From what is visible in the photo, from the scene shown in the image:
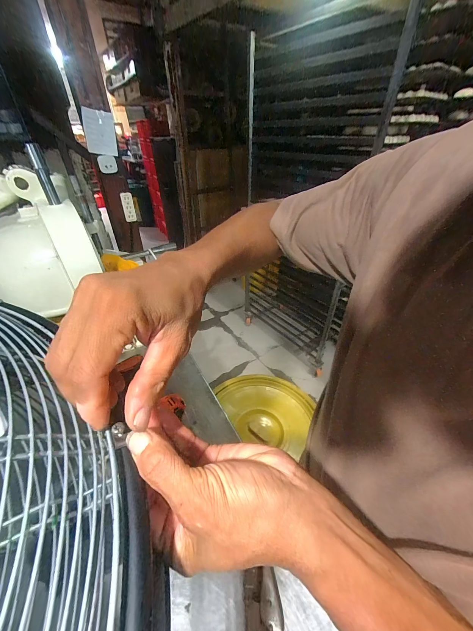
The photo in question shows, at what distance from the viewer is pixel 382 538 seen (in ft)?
0.693

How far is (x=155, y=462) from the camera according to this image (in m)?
0.147

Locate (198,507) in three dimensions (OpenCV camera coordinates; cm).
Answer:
(-2.2, 10.8, 13.9)

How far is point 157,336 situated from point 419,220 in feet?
0.703

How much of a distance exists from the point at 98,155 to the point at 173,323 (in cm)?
101.3

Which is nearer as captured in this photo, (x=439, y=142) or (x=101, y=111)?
(x=439, y=142)

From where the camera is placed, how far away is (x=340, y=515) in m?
0.162

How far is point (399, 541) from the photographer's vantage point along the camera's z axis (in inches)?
7.72

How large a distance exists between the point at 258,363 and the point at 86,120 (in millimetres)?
1461

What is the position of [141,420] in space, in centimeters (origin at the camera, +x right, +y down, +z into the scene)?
(-5.8, 6.3, 14.9)

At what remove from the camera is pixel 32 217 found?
612 mm

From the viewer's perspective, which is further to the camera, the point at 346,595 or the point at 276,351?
the point at 276,351

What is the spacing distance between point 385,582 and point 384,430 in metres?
0.094

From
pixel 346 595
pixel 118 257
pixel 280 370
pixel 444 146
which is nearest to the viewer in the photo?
pixel 346 595

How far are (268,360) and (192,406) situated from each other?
4.039 ft

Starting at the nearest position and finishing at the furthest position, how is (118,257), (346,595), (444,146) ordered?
(346,595), (444,146), (118,257)

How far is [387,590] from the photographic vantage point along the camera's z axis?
0.466 ft

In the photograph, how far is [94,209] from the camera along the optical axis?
1.703 meters

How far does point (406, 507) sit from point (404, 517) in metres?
0.012

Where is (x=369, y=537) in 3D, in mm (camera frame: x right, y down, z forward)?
(88, 147, 163)

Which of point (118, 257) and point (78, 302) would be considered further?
point (118, 257)

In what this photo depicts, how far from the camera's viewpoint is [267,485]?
0.498ft

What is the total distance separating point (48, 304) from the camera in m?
0.625
